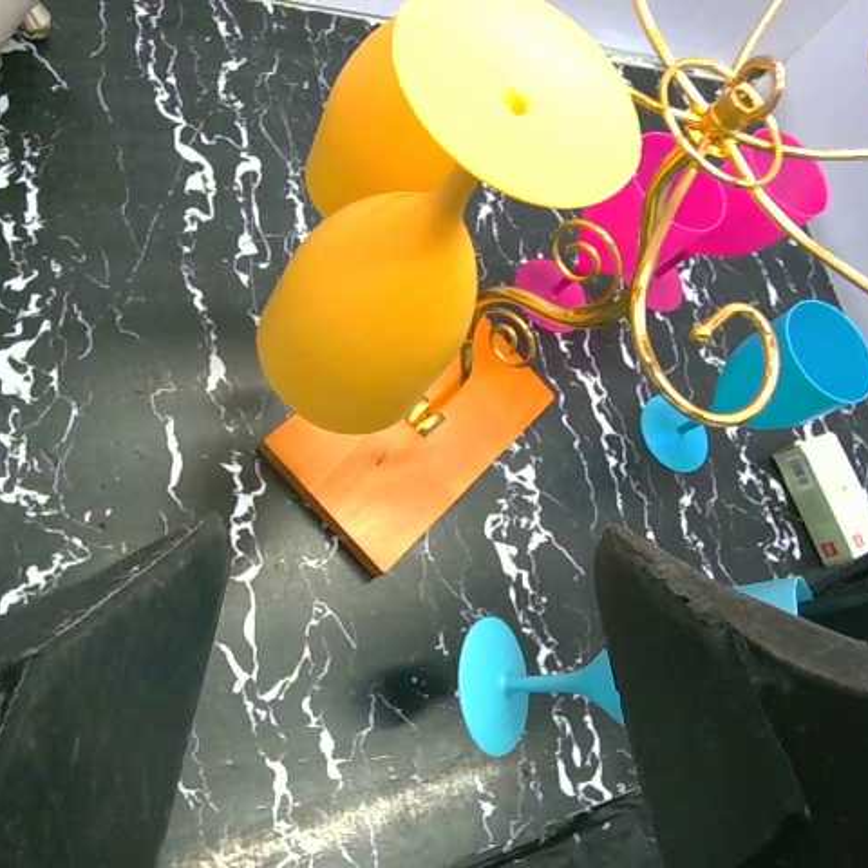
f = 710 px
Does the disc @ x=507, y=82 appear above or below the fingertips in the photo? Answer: Above.
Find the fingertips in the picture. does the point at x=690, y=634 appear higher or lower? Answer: Lower.
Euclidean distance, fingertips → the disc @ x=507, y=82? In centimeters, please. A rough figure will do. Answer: 13 centimeters.
